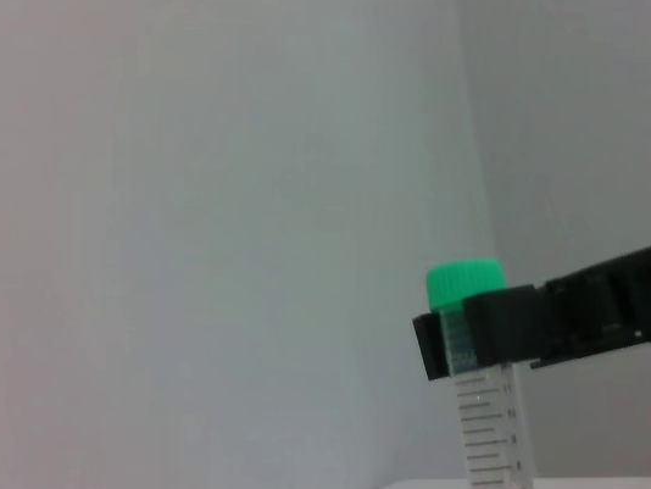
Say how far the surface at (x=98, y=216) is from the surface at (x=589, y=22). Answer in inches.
26 inches

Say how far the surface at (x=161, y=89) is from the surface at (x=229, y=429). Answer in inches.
10 inches

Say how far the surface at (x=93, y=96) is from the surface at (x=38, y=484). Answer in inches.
10 inches

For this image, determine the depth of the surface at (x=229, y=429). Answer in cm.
56 centimetres

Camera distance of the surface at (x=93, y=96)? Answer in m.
0.50 metres

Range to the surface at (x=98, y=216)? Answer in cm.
49 centimetres

